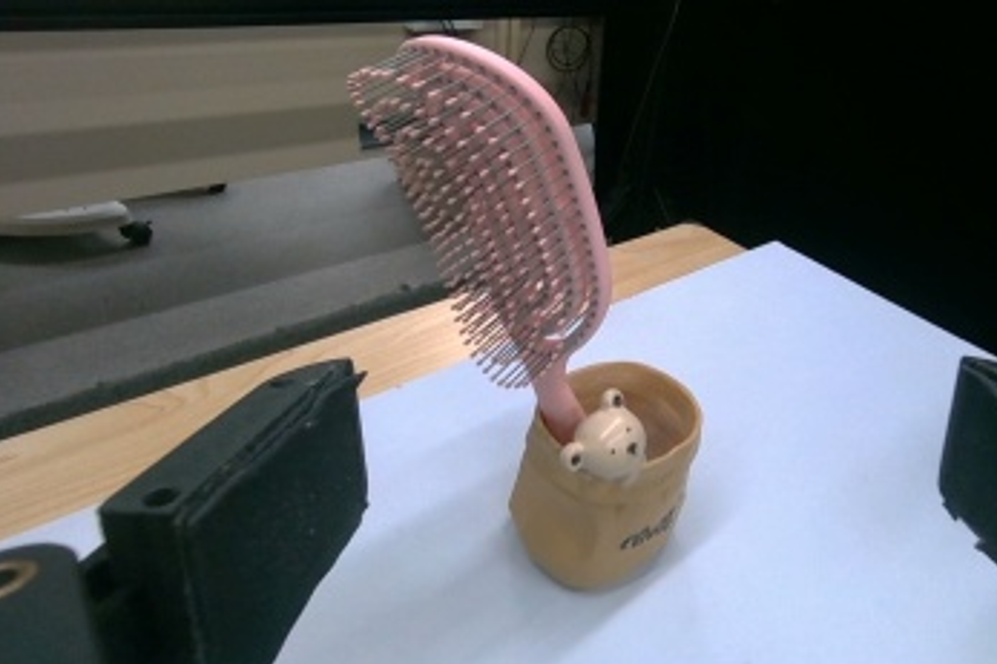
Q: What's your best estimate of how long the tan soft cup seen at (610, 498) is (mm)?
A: 108
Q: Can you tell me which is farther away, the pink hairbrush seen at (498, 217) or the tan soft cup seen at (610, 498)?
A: tan soft cup
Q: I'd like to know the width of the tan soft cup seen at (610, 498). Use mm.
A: 75
